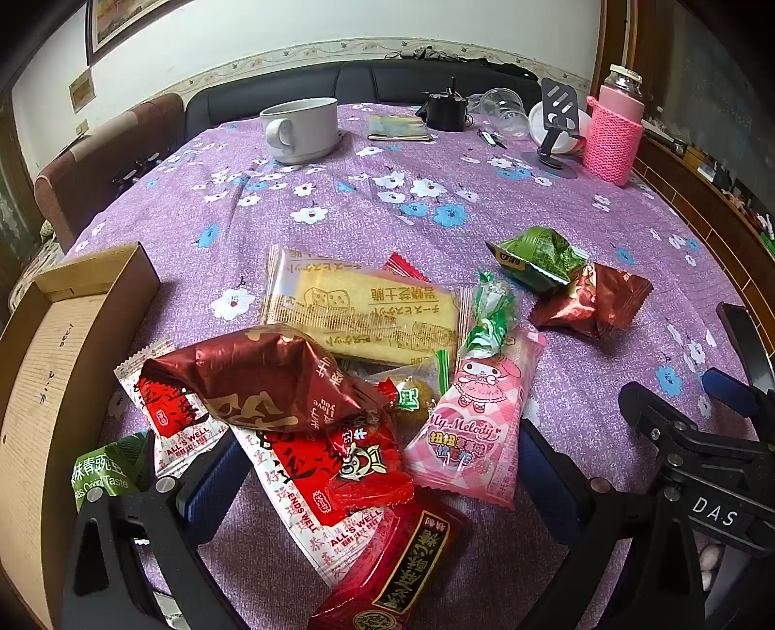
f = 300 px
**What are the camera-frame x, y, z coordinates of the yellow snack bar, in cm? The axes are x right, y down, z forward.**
[-1.0, -0.9, 11.7]

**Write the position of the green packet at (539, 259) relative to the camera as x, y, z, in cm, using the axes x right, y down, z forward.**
[8.1, -3.9, 13.6]

